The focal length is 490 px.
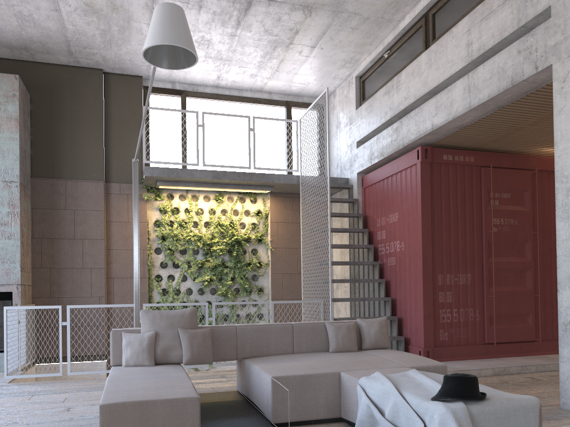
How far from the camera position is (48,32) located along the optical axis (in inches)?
310

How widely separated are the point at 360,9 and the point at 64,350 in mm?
7096

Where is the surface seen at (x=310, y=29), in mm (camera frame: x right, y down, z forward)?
(389, -2759, 7915)

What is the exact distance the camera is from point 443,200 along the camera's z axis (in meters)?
7.21

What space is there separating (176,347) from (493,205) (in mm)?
5254

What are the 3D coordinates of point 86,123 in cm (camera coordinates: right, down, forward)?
(-345, -154, 883)

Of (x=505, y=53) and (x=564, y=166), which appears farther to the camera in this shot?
(x=505, y=53)

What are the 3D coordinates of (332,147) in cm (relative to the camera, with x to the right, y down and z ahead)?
(95, -130, 1015)

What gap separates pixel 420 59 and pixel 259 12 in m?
2.38

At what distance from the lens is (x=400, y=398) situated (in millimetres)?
3020

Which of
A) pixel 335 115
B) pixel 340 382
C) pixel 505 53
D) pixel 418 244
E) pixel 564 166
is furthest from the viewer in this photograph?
pixel 335 115

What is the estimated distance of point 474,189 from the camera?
24.3ft

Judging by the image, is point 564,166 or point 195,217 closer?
point 564,166

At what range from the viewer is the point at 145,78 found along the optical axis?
31.2 ft

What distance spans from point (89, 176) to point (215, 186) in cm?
219

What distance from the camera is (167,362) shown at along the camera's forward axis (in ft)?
15.0

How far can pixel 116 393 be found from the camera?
3288 millimetres

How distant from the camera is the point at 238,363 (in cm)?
514

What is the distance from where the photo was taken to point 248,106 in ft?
33.0

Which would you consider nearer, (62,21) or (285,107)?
(62,21)

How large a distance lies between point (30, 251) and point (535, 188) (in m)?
8.21

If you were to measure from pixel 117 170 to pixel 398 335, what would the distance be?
5.67m

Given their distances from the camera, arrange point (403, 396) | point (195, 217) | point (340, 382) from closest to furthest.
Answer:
point (403, 396)
point (340, 382)
point (195, 217)
